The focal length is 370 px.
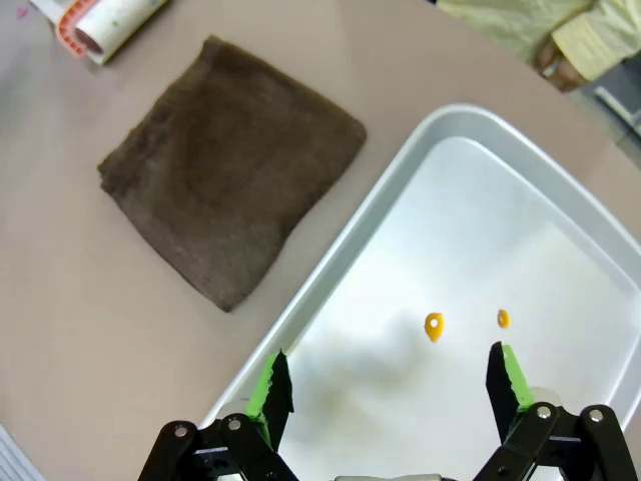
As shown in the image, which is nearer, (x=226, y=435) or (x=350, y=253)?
(x=226, y=435)

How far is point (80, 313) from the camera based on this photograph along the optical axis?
0.247 metres

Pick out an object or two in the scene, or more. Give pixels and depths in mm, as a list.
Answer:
- brown cloth (231, 165): 252 mm
- tray (501, 230): 250 mm

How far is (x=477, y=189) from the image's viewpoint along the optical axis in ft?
0.840

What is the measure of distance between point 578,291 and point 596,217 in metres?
0.063

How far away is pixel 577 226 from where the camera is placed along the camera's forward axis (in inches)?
9.76

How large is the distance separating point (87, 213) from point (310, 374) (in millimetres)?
218

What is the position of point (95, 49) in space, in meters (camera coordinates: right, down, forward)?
(-0.207, -0.191, 0.264)

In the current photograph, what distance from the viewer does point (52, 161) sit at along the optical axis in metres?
0.271

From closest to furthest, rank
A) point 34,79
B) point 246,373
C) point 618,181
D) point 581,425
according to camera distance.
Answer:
point 581,425 < point 246,373 < point 618,181 < point 34,79

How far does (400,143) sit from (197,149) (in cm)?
15.1

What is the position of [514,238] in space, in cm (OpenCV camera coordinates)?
(15.1, -1.0, 24.9)

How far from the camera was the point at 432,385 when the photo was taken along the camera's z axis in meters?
0.234

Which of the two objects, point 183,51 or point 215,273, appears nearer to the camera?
point 215,273

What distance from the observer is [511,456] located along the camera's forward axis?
0.063m

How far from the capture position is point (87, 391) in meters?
0.236

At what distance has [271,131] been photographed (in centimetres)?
25.6

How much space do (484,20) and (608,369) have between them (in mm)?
404
